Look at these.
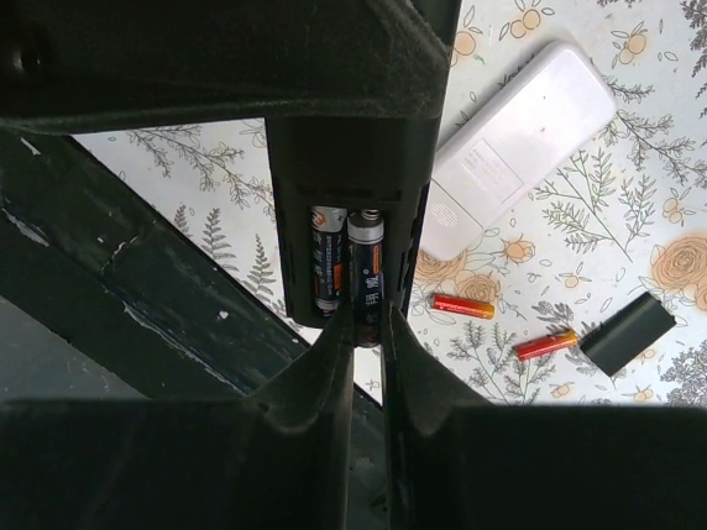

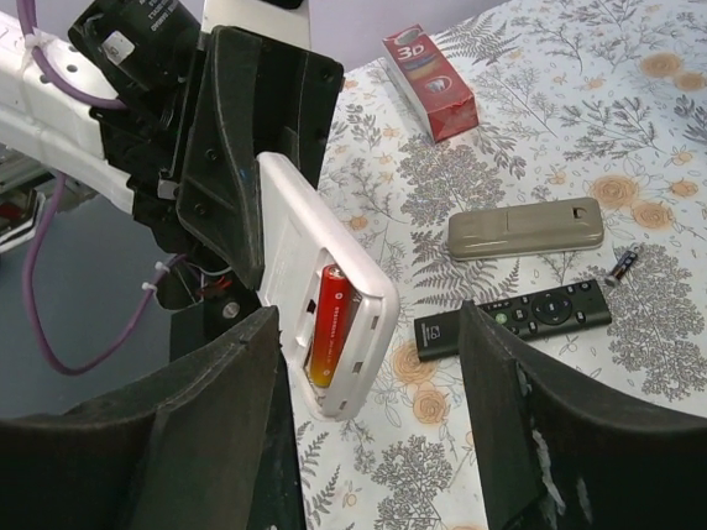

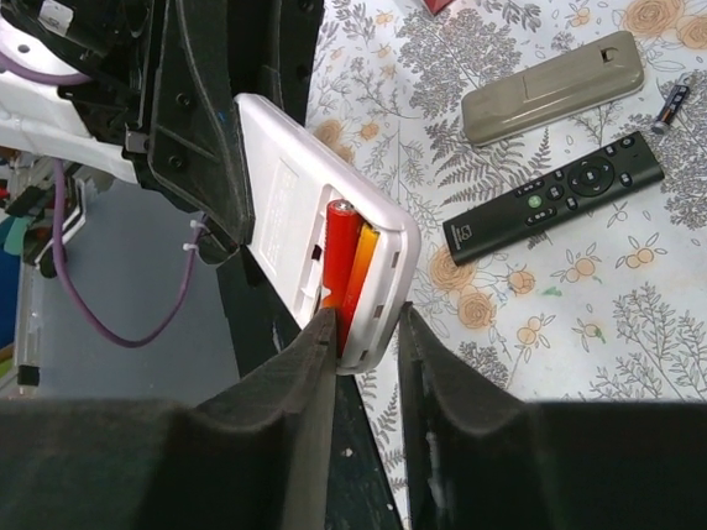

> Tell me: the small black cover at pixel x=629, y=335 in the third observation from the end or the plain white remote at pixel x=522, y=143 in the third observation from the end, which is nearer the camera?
the plain white remote
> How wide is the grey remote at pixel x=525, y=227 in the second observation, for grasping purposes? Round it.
5 cm
